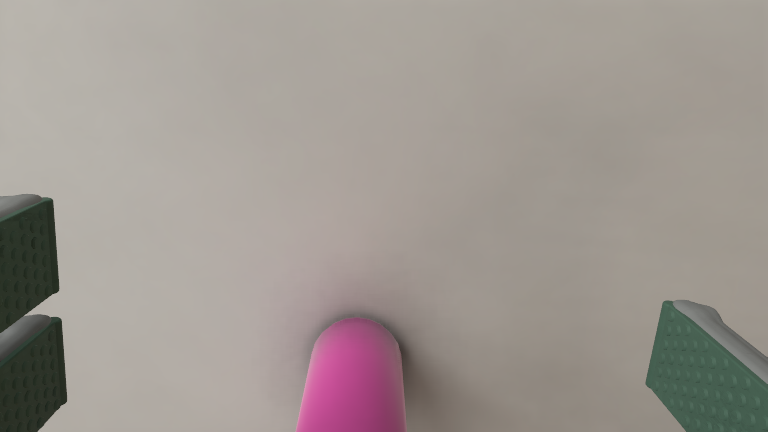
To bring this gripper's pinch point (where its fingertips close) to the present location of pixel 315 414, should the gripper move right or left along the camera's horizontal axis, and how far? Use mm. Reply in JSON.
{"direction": "left", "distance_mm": 21}

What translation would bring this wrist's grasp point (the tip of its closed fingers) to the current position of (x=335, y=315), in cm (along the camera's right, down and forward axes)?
(-2.0, 2.3, 15.8)

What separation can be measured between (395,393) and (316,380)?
0.117 feet

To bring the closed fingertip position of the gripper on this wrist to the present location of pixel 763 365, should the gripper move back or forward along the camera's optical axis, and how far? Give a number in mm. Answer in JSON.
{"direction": "back", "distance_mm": 36}

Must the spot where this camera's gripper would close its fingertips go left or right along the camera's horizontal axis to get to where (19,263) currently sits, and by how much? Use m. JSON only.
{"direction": "left", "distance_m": 0.081}

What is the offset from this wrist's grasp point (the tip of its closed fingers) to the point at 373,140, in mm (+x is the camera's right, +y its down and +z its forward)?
(1, -67, 132)

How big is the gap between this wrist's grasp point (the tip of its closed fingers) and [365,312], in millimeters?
159

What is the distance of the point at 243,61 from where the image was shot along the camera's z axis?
0.964ft

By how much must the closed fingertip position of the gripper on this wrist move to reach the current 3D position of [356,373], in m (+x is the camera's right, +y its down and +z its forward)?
(-0.006, 0.039, 0.099)

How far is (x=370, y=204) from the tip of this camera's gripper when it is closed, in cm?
14.5

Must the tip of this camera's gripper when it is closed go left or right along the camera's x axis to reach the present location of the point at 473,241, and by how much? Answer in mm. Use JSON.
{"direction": "right", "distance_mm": 52}

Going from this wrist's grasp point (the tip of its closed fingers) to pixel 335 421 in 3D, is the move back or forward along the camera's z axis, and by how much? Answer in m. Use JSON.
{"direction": "forward", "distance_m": 0.066}

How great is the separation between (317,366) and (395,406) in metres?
0.05

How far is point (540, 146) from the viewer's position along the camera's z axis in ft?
1.01

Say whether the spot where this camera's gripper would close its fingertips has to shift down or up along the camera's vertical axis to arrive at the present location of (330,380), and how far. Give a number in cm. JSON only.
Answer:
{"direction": "down", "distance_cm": 4.2}

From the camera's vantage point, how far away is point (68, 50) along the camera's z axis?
29.2cm

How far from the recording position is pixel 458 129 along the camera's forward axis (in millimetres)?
304

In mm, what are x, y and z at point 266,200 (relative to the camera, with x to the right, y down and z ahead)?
(-59, -8, 313)

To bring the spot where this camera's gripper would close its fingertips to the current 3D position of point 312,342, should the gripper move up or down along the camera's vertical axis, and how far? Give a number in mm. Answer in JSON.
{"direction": "down", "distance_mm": 38}

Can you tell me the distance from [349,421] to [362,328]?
0.08 metres
